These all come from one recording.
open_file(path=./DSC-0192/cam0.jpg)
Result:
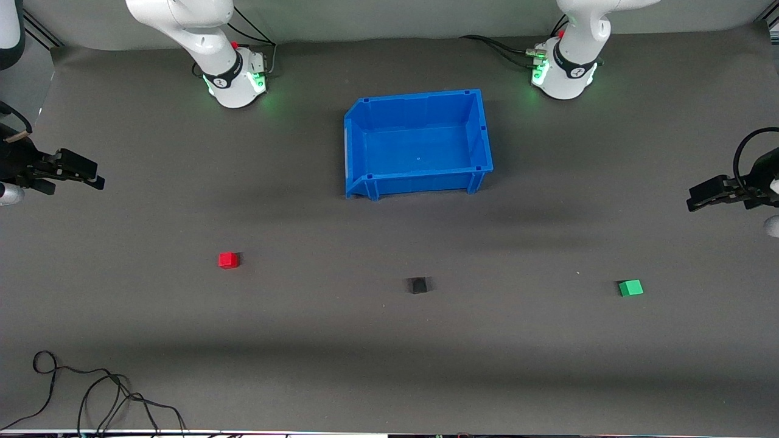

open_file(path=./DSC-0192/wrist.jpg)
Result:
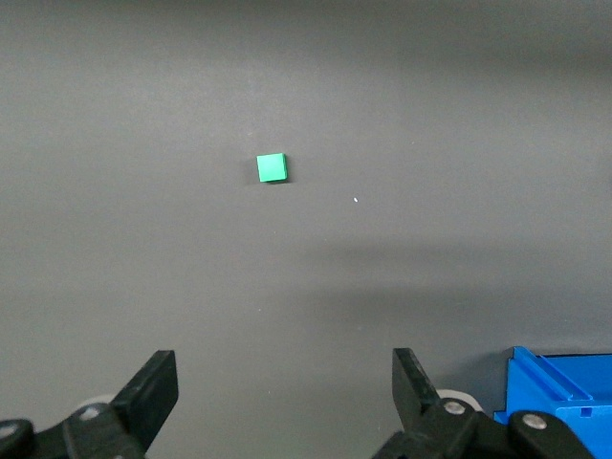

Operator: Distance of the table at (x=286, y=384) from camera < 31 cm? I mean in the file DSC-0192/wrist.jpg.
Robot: No.
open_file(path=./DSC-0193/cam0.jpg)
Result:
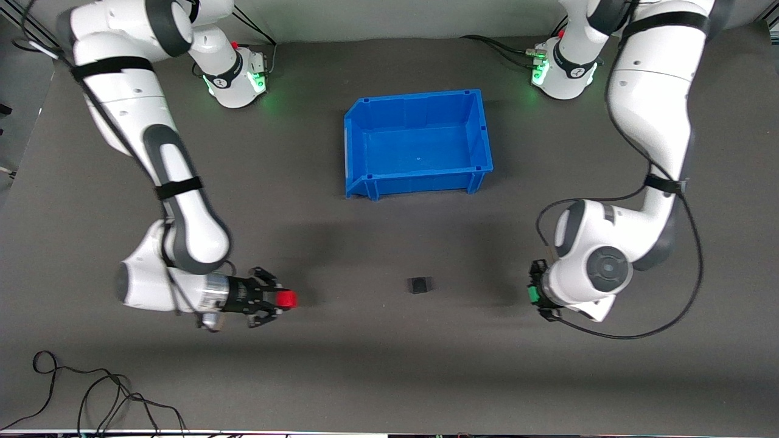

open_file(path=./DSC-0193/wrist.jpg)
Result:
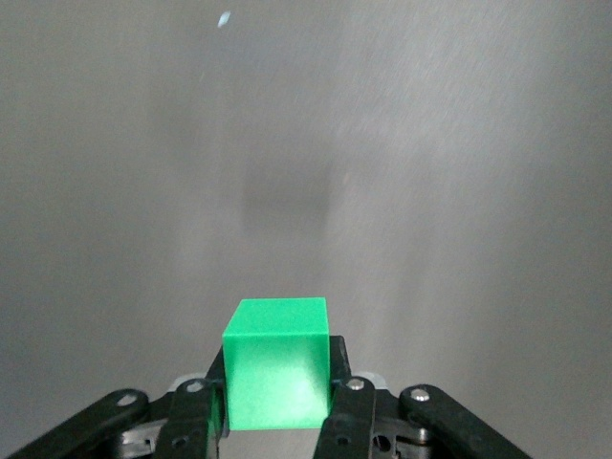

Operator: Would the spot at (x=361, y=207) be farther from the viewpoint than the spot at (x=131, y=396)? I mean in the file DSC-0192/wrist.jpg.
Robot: Yes.
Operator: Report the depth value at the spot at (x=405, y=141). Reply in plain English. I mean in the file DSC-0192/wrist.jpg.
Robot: Looks like 53.2 cm.
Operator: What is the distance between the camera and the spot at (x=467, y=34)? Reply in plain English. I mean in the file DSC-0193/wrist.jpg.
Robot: 20.4 cm, roughly.
